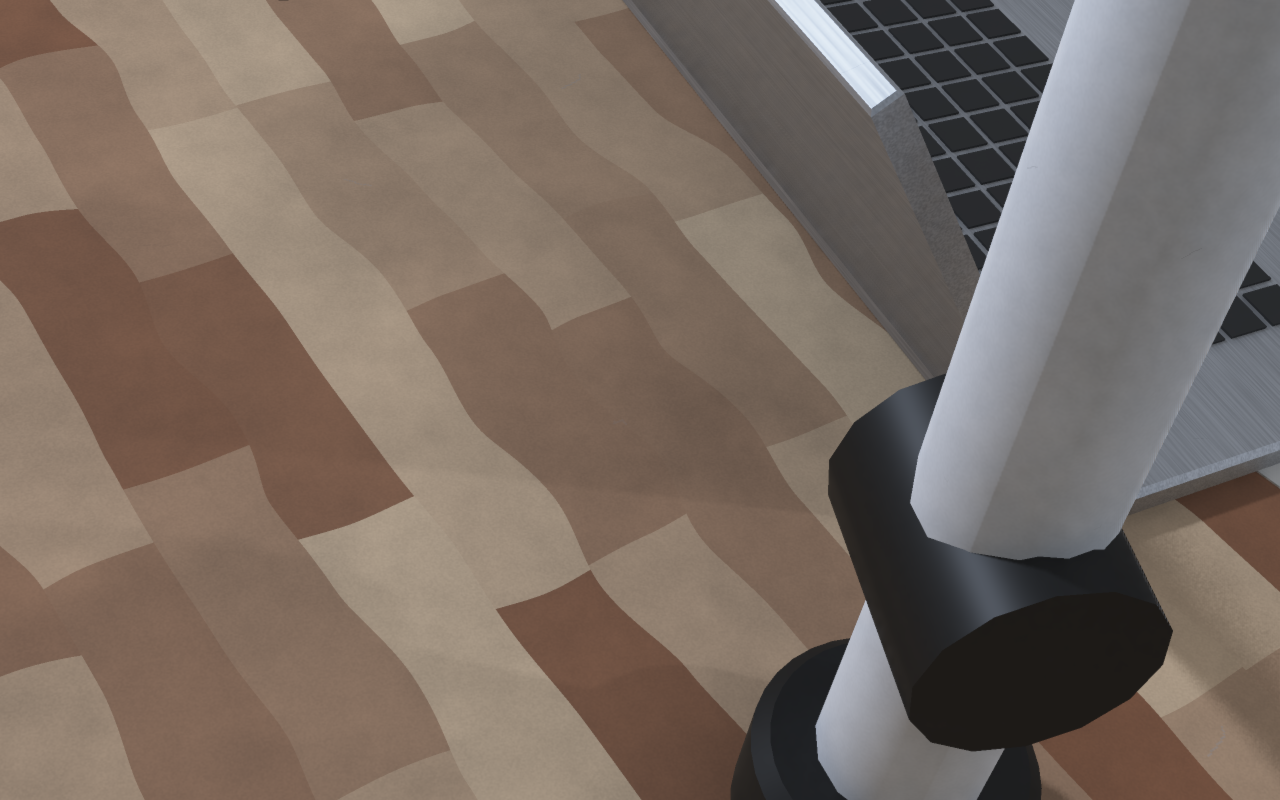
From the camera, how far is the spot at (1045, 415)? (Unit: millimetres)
313 mm

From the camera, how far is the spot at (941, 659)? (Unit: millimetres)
340 mm

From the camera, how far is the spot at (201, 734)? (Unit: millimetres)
440 mm

